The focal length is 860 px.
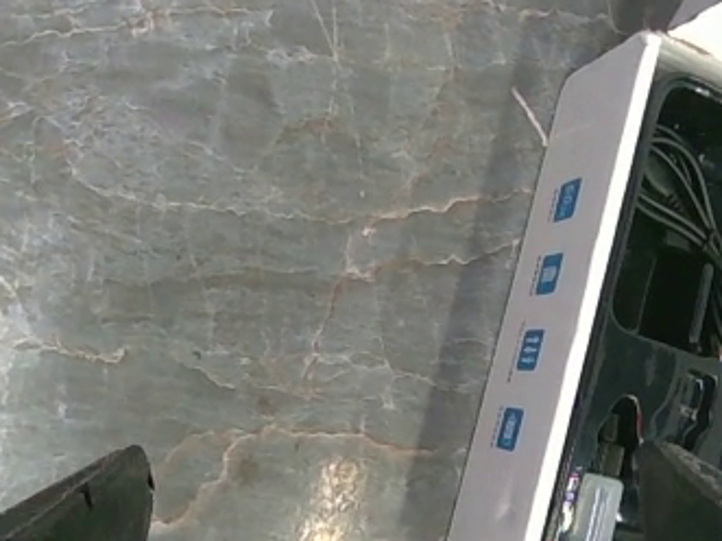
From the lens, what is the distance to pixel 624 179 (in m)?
0.295

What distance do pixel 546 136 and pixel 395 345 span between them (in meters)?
0.109

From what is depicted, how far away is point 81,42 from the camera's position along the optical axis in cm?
30.2

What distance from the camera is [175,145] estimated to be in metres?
0.309

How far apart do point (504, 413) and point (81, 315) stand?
15.4 cm

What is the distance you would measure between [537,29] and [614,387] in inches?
6.07

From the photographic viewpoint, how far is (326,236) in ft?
1.060

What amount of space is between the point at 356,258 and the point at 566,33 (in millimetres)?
133

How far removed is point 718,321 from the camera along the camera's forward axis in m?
0.338

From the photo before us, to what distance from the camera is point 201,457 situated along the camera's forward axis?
0.991ft

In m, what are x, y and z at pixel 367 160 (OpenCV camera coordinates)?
(0.003, -0.041, 0.331)

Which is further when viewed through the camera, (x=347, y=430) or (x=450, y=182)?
(x=450, y=182)

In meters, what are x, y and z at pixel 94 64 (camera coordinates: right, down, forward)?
(-0.090, -0.069, 0.302)

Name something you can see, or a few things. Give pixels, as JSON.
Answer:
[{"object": "coiled black cable", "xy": [718, 254]}]

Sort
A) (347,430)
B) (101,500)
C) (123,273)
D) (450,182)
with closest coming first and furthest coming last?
1. (101,500)
2. (123,273)
3. (347,430)
4. (450,182)

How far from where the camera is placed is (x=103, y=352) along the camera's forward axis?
0.295 meters

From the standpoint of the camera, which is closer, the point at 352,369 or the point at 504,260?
the point at 352,369

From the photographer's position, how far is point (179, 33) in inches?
12.29
